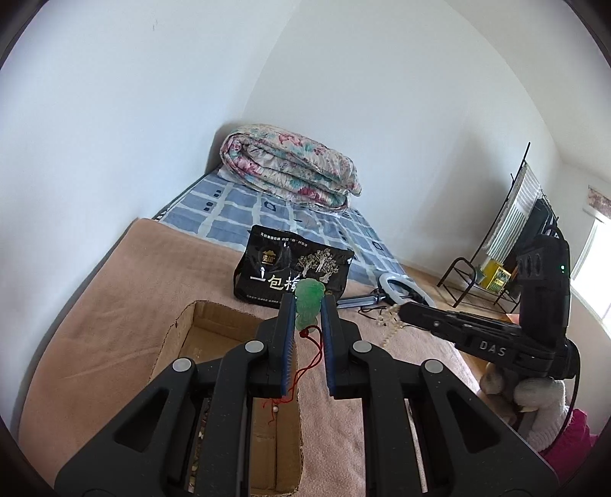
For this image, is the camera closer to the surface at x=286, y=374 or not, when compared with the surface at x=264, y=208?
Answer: yes
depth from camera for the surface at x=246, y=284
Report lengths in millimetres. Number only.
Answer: 433
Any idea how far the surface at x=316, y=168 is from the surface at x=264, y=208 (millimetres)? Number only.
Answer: 344
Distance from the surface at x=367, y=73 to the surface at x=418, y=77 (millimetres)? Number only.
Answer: 439
